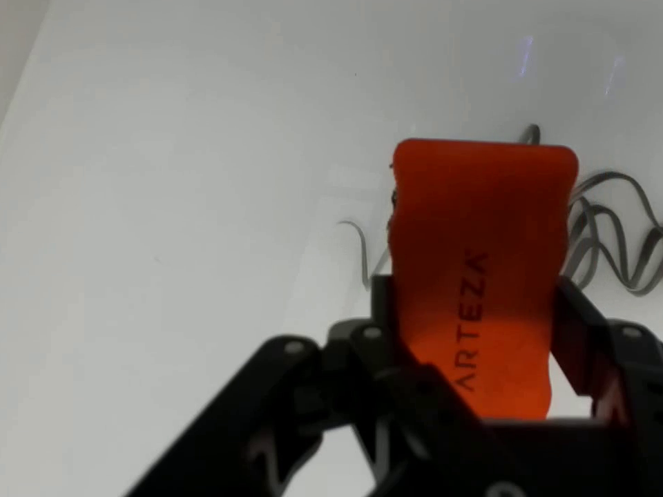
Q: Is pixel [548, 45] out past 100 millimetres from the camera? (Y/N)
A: Y
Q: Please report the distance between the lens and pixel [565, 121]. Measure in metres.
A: 0.25
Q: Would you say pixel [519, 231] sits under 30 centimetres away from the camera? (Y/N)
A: Y
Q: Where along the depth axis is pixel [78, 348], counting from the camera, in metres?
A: 0.32
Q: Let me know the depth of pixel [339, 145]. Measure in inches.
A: 11
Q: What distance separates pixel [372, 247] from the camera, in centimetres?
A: 27
